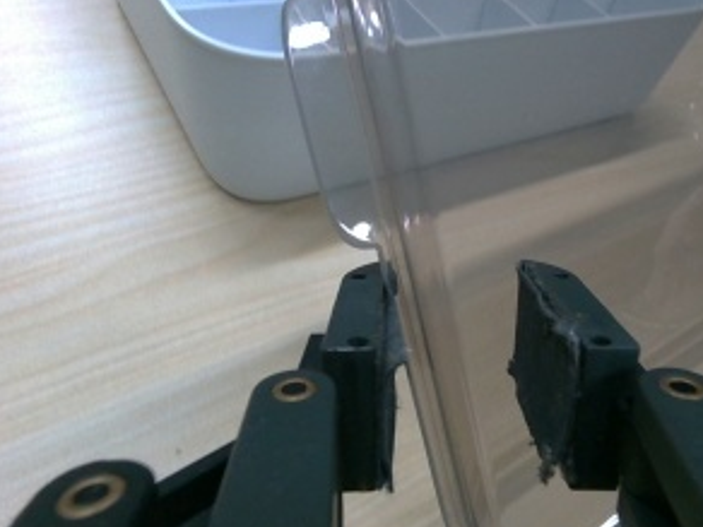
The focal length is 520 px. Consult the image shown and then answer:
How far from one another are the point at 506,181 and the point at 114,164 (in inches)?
6.97

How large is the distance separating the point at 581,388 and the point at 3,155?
10.15 inches

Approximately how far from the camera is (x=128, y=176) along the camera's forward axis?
0.246 metres

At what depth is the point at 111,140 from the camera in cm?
25.8

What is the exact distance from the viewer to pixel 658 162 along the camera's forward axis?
10.14 inches

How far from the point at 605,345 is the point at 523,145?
0.614 ft

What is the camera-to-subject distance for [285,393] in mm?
72

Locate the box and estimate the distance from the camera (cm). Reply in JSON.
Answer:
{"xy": [482, 75], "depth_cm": 21.5}

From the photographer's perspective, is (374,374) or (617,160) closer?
(374,374)

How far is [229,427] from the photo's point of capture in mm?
184

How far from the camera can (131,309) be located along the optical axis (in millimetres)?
206

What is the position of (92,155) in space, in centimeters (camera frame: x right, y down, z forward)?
(-11.6, -4.9, 25.1)

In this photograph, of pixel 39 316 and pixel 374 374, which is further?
pixel 39 316

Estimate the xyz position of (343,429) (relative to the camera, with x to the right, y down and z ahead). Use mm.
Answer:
(-1, 24, 75)

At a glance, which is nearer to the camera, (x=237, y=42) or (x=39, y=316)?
(x=39, y=316)

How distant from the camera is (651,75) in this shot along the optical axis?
272 millimetres

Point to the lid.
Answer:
[434,220]

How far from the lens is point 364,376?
74 millimetres
